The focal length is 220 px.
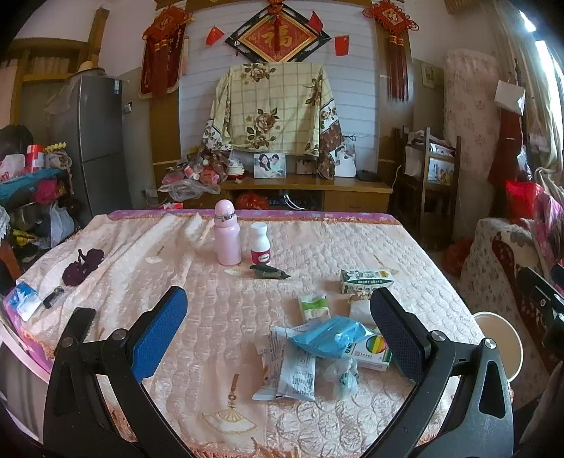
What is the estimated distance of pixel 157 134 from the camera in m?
1.68

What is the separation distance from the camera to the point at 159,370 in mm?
264

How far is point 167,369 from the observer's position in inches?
10.66

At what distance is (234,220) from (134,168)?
2.00 metres

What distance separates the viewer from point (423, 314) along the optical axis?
36.8 cm

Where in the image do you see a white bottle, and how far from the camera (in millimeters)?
[259, 243], 529 millimeters

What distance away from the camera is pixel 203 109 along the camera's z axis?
159.1 cm

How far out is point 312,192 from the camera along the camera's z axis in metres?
1.61

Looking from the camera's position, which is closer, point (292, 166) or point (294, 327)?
point (294, 327)

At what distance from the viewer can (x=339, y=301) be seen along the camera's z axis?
1.410ft

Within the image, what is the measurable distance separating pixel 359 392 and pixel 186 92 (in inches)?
85.30

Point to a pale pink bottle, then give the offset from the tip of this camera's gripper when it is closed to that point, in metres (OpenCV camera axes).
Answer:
(227,236), offset (-0.124, -0.020, 0.389)

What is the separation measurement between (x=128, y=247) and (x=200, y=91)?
1.59 meters

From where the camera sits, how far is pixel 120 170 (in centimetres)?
152.6

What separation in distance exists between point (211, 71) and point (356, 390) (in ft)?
6.96

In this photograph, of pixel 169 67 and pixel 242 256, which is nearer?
pixel 242 256

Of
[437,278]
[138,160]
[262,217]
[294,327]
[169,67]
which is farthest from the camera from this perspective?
[138,160]

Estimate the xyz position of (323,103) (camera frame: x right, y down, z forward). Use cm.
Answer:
(33.2, -94.3, 139.7)

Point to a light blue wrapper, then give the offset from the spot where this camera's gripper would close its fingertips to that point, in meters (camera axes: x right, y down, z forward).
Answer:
(328, 336), offset (0.070, 0.115, 0.144)

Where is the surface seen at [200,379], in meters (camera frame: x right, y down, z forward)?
(-0.123, 0.234, 0.264)
